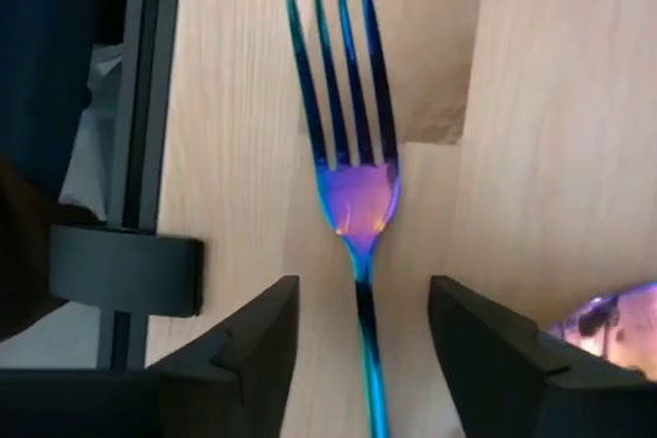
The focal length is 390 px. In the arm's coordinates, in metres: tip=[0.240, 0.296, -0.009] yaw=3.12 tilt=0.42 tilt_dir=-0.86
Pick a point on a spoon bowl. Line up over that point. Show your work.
Spoon bowl: at (643, 327)
Going straight down, the gripper lands at: (367, 287)
Offset right in the picture ≈ 0.063 m
Offset up in the picture ≈ -0.004 m
Picture right, in the arm's axes = (cos(yaw), sin(yaw)) = (cos(3.12), sin(3.12)) = (-1.000, 0.022)
Picture up, in the arm's axes = (-sin(yaw), cos(yaw)) = (-0.022, -1.000)
Move = offset right × picture right + offset up × picture up = 0.063 × (-1.000, 0.022) + (-0.004) × (-0.022, -1.000) = (-0.063, 0.005) m
Goal = tip + move = (0.240, 0.296) + (-0.063, 0.005) = (0.177, 0.301) m
Length of the move = √((-0.063)² + 0.005²) = 0.063 m
Lined up already (within 0.02 m)? 0.063 ≥ 0.02, so no
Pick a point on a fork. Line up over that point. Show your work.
Fork: at (352, 183)
Going straight down, the gripper lands at: (367, 287)
Offset right in the picture ≈ -0.002 m
Offset up in the picture ≈ 0.028 m
Picture right, in the arm's axes = (cos(yaw), sin(yaw)) = (cos(3.12), sin(3.12)) = (-1.000, 0.022)
Picture up, in the arm's axes = (-sin(yaw), cos(yaw)) = (-0.022, -1.000)
Move = offset right × picture right + offset up × picture up = -0.002 × (-1.000, 0.022) + 0.028 × (-0.022, -1.000) = (0.001, -0.028) m
Goal = tip + move = (0.240, 0.296) + (0.001, -0.028) = (0.241, 0.268) m
Length of the move = √(0.001² + (-0.028)²) = 0.028 m
Lined up already (within 0.02 m)? 0.028 ≥ 0.02, so no
